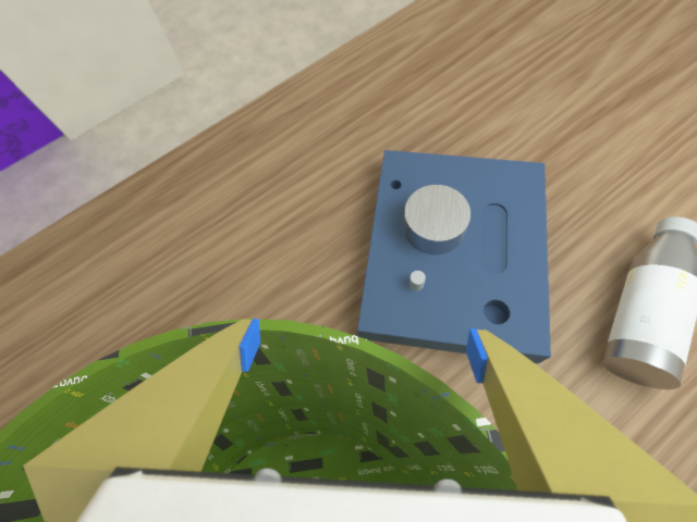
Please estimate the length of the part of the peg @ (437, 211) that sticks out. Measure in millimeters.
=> 27 mm.
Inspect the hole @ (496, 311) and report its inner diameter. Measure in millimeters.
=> 21 mm.
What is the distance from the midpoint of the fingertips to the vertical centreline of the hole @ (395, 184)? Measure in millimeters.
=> 189 mm.
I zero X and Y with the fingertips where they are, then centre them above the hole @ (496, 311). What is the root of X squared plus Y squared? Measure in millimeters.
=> 119 mm.
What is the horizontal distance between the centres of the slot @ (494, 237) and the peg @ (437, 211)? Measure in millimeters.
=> 53 mm.
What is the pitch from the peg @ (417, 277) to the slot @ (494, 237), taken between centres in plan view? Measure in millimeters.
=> 81 mm.
